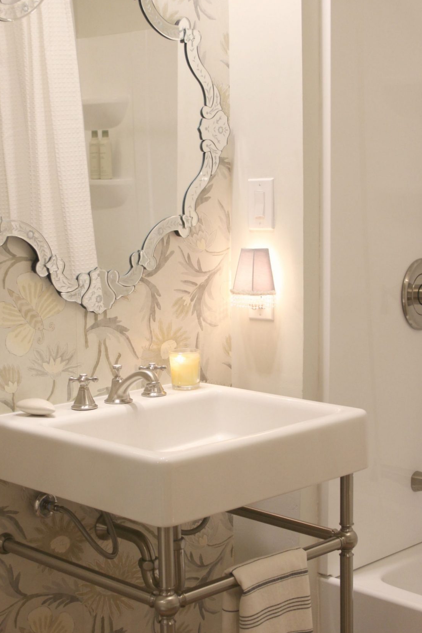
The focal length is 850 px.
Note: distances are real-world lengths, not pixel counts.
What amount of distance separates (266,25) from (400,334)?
2.83ft

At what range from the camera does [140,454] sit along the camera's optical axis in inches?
56.9

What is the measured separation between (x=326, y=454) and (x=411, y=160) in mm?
931

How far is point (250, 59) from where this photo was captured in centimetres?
214

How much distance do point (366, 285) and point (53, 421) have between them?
0.89 meters

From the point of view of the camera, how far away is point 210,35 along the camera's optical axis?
2.16 meters

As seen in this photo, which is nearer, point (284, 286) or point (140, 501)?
point (140, 501)

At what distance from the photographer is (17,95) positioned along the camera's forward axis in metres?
1.78

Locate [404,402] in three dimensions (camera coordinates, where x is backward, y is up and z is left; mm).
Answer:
(-2299, -233, -523)

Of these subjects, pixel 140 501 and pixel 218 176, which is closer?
pixel 140 501

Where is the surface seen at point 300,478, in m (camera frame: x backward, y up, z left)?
(-1.65, -0.32, -0.17)

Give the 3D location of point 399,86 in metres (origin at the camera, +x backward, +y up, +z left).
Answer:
(-2.22, 0.59, -0.49)

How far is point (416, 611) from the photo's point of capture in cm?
196

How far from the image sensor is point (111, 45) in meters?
1.93

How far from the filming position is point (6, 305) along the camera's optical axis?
1799mm

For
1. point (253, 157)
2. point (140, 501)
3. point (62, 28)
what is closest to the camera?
point (140, 501)

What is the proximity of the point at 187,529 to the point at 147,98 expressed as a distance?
1044 millimetres

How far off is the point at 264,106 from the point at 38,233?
675 millimetres

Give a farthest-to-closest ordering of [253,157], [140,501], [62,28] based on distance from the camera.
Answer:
1. [253,157]
2. [62,28]
3. [140,501]

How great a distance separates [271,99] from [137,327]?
0.65m

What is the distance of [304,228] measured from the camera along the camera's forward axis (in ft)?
6.77

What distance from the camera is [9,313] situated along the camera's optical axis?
1.81m

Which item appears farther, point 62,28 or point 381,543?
point 381,543
